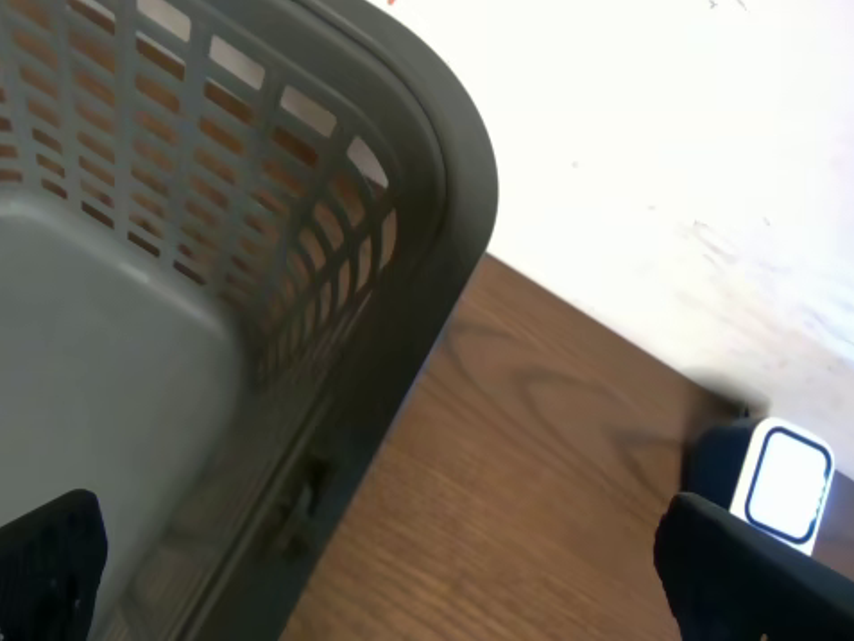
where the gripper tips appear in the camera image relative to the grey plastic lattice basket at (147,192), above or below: below
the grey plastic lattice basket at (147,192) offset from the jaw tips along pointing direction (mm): 276
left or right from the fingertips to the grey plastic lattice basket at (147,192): left
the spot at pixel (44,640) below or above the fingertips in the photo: below
